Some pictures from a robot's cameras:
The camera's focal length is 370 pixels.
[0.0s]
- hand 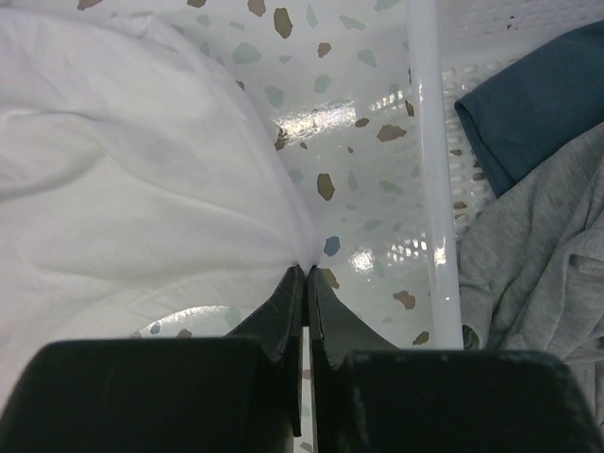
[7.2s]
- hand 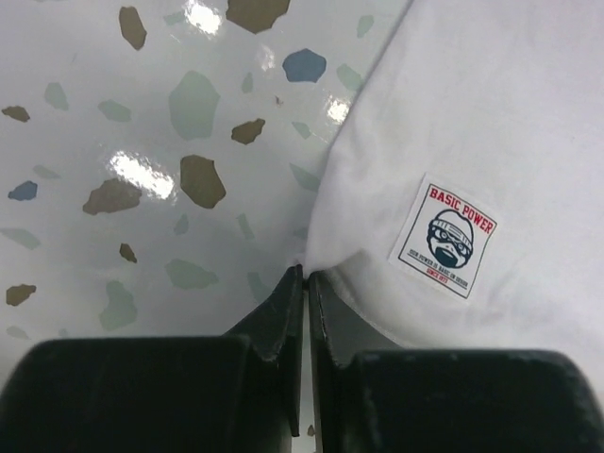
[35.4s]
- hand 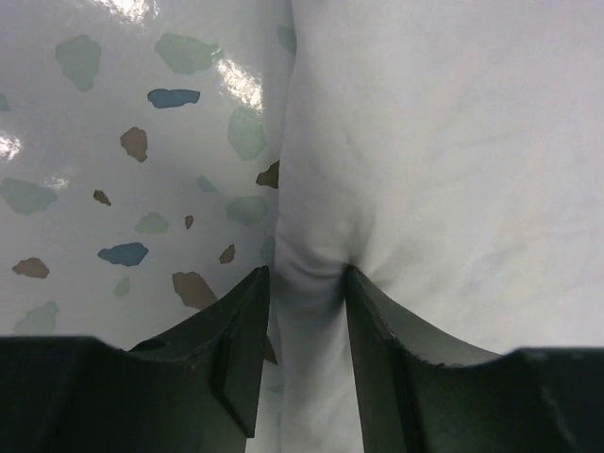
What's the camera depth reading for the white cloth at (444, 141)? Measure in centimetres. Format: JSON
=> {"result_cm": 14.0}
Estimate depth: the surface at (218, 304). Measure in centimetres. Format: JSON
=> {"result_cm": 10.2}
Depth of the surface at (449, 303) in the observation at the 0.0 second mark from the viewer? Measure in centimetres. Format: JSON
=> {"result_cm": 18.3}
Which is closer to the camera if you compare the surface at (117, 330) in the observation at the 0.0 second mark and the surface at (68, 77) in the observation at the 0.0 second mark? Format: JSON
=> {"result": "surface at (68, 77) in the observation at the 0.0 second mark"}
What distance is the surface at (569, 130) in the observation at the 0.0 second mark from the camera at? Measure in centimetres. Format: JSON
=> {"result_cm": 24.3}
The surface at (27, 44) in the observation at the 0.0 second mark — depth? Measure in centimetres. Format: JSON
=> {"result_cm": 24.5}
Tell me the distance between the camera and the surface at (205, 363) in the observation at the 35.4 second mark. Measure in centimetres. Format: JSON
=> {"result_cm": 6.4}
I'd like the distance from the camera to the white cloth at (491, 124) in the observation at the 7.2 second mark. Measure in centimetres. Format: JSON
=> {"result_cm": 14.8}
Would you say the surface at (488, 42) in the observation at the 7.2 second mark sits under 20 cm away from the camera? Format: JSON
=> {"result": true}
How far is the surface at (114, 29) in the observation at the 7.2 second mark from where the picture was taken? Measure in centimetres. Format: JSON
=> {"result_cm": 12.8}
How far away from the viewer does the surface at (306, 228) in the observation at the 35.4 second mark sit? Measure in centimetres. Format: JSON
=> {"result_cm": 13.3}
